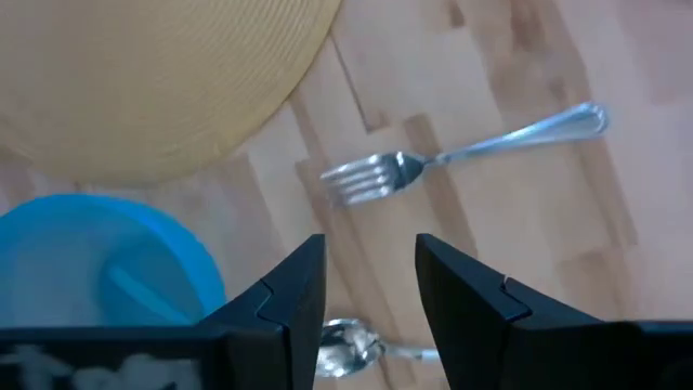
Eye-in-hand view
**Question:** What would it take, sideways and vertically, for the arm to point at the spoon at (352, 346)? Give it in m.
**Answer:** Left: 0.005m and down: 0.135m.

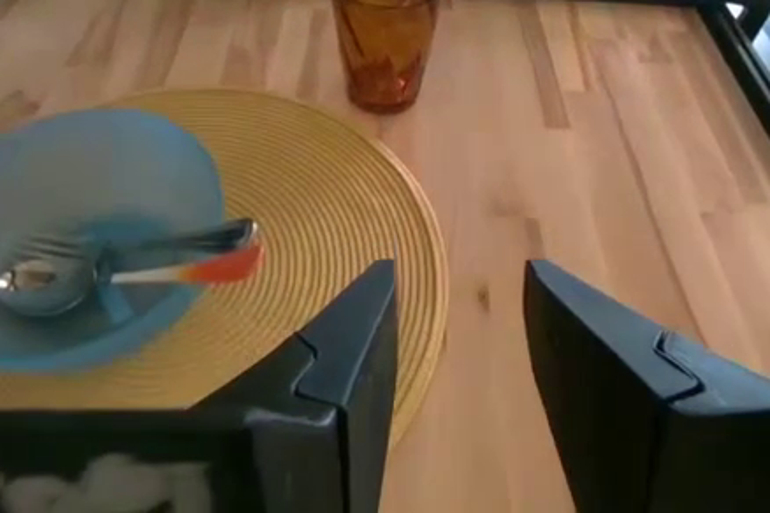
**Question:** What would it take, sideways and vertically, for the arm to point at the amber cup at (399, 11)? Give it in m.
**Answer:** Left: 0.025m and up: 0.034m.

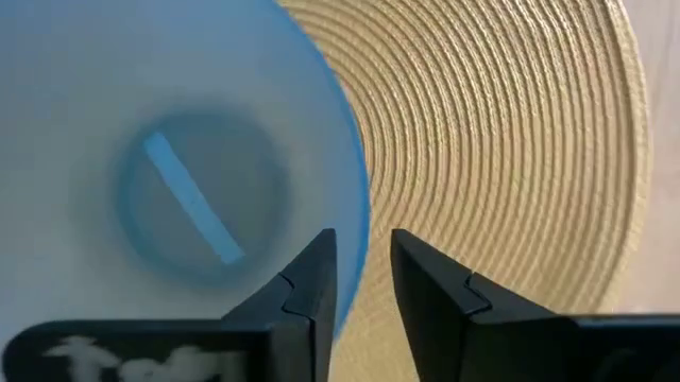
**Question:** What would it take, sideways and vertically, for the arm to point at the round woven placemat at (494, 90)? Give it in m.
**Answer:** Right: 0.066m and up: 0.041m.

